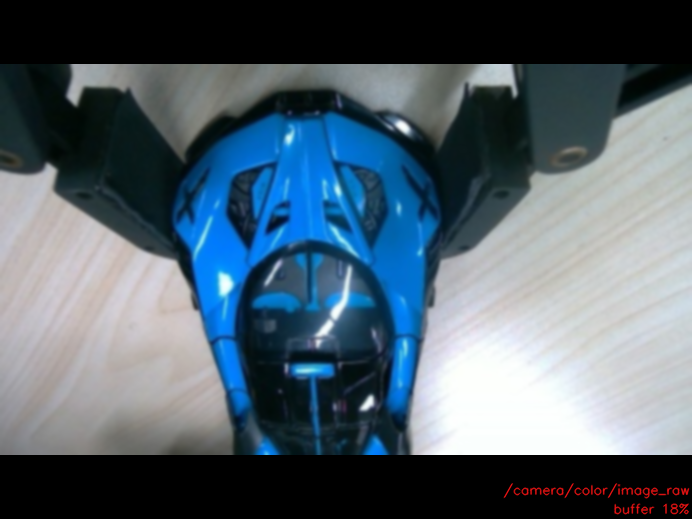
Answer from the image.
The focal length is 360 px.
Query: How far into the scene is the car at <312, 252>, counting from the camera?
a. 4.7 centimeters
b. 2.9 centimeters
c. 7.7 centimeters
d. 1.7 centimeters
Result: c
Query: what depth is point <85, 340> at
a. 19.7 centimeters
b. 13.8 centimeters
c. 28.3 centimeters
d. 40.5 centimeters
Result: b
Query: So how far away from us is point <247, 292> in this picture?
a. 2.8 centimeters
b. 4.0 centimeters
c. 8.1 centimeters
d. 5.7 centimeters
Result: c
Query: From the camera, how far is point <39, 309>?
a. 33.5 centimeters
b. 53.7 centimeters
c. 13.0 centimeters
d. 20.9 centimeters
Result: c
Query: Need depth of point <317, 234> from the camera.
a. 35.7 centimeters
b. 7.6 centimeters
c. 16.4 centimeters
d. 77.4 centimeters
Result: b
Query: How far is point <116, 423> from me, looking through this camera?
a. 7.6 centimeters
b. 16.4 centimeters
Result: b
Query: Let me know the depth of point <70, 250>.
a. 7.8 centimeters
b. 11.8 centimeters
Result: b
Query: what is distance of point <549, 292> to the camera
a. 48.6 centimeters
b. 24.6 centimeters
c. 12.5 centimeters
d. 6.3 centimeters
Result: c
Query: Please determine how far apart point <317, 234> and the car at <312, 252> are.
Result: 0.4 centimeters.
